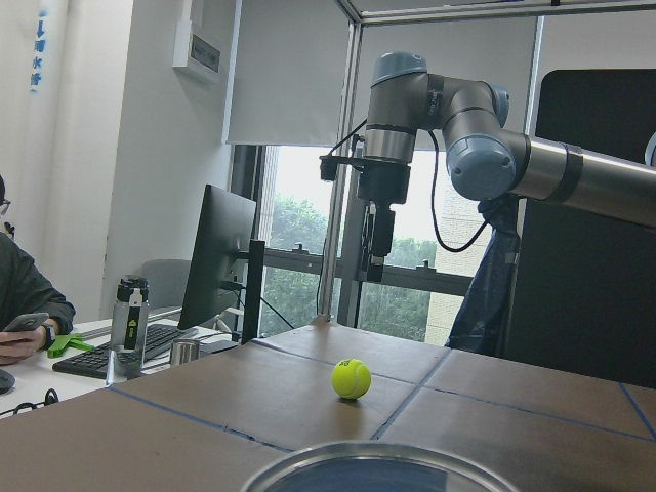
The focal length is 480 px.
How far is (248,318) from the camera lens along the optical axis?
4.082ft

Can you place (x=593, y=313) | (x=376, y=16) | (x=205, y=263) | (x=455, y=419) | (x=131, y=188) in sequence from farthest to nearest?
1. (x=131, y=188)
2. (x=593, y=313)
3. (x=376, y=16)
4. (x=205, y=263)
5. (x=455, y=419)

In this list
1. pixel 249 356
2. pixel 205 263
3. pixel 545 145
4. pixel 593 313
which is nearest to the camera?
pixel 545 145

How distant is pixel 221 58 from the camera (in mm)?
2790

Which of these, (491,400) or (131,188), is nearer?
(491,400)

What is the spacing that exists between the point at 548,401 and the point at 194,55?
234.6cm

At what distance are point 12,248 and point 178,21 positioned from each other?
1.65 m

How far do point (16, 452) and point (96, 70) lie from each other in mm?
2159

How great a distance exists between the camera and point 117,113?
2.21 m

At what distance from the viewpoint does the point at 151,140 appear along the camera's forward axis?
2.40 metres

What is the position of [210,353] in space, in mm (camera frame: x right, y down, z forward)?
(-306, 271, 1238)

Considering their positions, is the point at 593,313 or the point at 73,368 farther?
the point at 593,313

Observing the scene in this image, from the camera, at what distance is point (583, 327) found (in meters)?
2.03

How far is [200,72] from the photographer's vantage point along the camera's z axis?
8.477 ft

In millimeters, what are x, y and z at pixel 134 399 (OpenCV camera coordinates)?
(-281, 218, 691)

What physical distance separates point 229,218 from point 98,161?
1.39 meters

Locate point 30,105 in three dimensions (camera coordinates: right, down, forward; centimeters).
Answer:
(-139.1, -67.0, 221.3)

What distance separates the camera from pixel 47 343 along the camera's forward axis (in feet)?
3.80

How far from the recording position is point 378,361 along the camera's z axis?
1075mm

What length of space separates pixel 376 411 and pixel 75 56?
2.31m

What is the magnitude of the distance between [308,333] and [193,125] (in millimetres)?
1817

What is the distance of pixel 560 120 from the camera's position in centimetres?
221.3

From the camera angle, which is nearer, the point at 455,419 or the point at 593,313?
the point at 455,419
